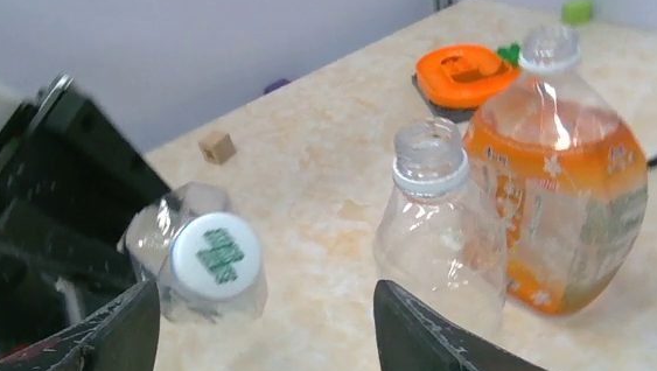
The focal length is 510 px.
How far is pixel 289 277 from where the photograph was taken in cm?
45.6

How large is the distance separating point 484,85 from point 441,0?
0.394m

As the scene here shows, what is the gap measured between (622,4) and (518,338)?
52.9 centimetres

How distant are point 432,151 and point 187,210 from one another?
10.7 cm

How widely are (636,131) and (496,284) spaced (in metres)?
0.368

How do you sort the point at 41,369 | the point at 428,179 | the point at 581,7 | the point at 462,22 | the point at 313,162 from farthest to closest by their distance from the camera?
the point at 462,22 → the point at 581,7 → the point at 313,162 → the point at 428,179 → the point at 41,369

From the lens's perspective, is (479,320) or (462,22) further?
(462,22)

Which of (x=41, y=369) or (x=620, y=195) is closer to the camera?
(x=41, y=369)

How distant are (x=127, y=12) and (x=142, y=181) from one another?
53.0 centimetres

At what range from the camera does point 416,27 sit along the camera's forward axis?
2.781ft

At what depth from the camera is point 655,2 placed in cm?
65.9

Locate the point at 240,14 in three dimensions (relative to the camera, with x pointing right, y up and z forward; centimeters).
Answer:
(-13.3, 25.6, 76.7)

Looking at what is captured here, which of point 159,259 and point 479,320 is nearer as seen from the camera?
point 159,259

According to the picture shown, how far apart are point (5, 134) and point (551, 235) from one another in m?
0.312

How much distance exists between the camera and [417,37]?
32.00 inches

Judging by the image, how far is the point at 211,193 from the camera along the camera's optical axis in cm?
21.6

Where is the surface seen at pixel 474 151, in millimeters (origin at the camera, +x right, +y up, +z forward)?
(93, 22, 339)

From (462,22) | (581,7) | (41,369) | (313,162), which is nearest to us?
(41,369)

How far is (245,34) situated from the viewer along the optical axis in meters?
0.782

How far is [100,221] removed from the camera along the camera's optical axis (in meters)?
0.249

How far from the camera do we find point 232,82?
0.803 metres

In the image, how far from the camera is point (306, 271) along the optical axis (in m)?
0.458

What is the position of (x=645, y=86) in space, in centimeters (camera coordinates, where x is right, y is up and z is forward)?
(33.8, 10.4, 57.8)
